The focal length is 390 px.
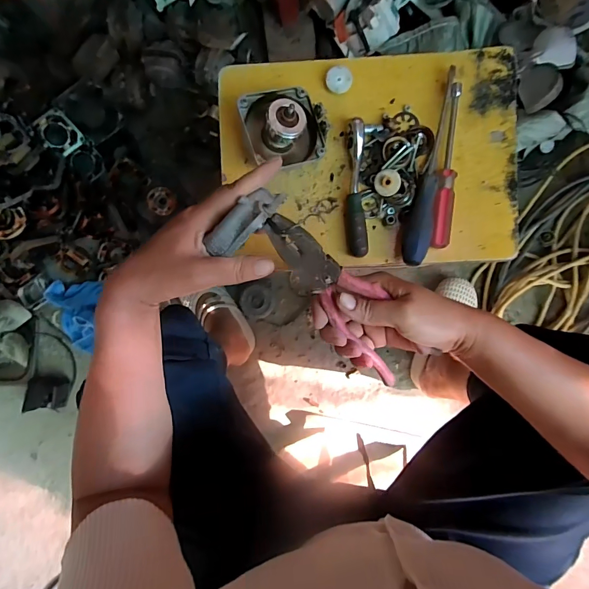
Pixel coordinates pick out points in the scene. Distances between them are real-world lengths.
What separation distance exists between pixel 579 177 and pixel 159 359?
929 millimetres

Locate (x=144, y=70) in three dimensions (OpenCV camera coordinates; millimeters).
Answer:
(-317, -475, 827)

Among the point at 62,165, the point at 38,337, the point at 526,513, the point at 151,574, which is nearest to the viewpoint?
the point at 151,574

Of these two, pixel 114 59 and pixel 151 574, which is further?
pixel 114 59

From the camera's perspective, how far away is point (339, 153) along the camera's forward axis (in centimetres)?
44.7

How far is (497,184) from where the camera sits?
0.434 m

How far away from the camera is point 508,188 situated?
435 millimetres

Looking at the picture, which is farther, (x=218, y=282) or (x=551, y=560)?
(x=551, y=560)

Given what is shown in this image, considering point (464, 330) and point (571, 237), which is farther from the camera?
point (571, 237)

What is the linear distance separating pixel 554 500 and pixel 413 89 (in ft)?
1.509

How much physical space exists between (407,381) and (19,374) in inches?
34.33

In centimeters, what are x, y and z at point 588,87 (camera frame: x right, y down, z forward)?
(56.8, -40.0, 74.9)

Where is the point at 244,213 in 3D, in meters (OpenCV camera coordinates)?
(-0.039, -0.063, 0.307)

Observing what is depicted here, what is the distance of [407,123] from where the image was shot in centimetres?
44.0

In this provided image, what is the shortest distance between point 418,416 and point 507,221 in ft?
1.849

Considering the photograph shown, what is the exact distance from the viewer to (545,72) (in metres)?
0.726

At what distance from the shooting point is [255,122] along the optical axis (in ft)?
1.390

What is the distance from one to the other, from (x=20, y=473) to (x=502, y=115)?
1.171 m

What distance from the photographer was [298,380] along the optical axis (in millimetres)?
880

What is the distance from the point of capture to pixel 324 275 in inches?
12.81

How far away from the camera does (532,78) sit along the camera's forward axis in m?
0.739

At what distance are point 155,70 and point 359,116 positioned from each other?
594 millimetres

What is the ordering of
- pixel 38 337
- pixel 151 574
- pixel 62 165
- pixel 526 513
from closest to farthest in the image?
pixel 151 574, pixel 526 513, pixel 62 165, pixel 38 337
